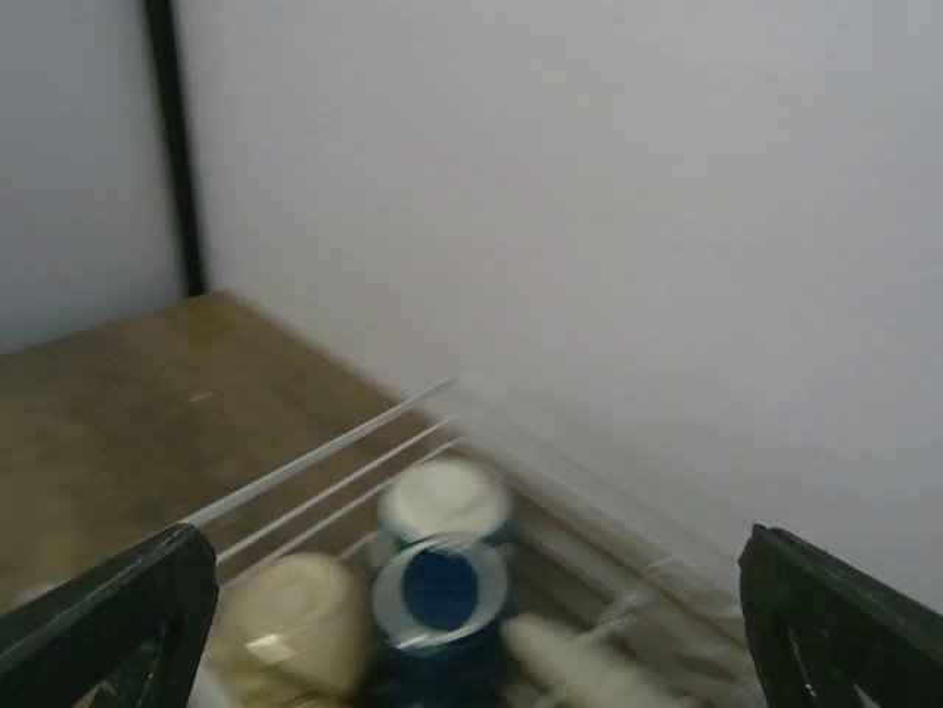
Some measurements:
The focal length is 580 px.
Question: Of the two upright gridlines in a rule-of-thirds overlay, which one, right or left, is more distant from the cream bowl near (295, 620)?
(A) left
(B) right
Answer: B

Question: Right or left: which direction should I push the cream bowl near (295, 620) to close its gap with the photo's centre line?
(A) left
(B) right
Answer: B

